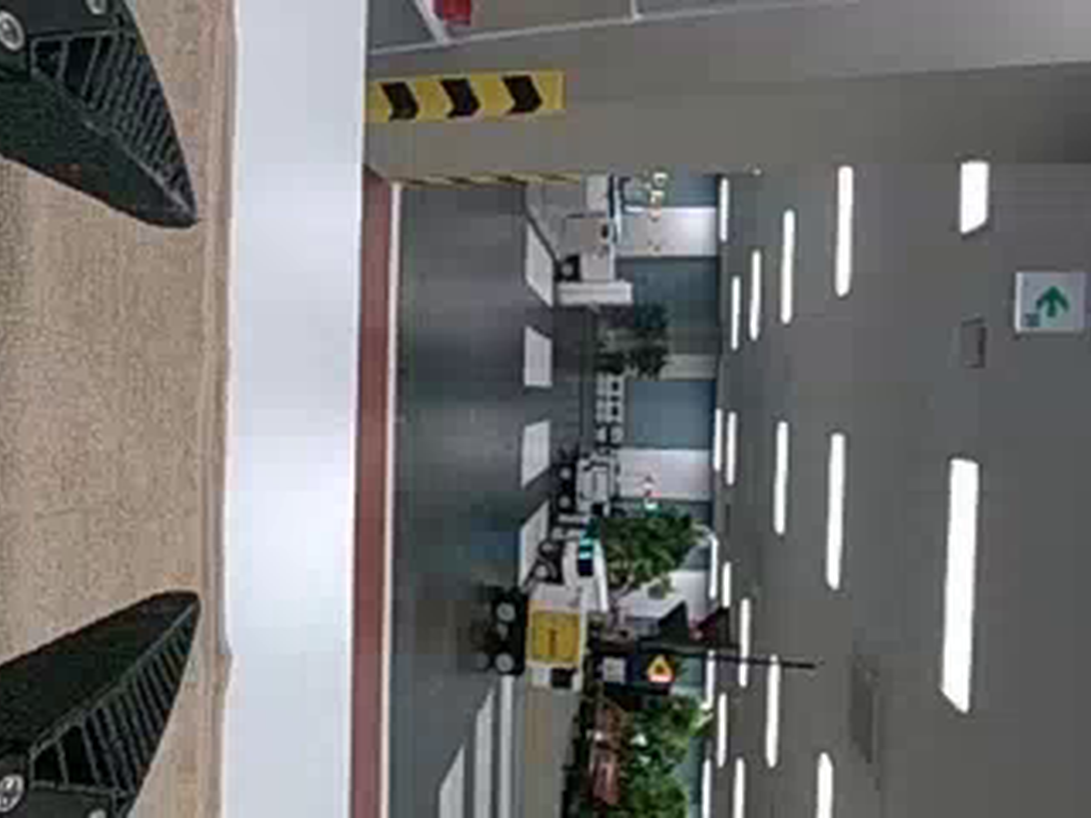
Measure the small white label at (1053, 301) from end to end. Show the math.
True size ≈ 21.4 cm
Edges: (1053, 274), (1053, 332)
Apparent size = 332 − 274 = 58 px
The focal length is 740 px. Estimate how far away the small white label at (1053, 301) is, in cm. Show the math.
Distance = focal length × true size ÷ apparent size = 740 × 21.4 ÷ 58 = 273.0 cm
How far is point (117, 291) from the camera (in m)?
0.350
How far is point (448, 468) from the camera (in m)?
4.241
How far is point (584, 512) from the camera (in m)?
9.834
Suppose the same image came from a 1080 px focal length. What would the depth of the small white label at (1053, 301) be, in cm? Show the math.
Distance = focal length × true size ÷ apparent size = 1080 × 21.4 ÷ 58 = 398.5 cm
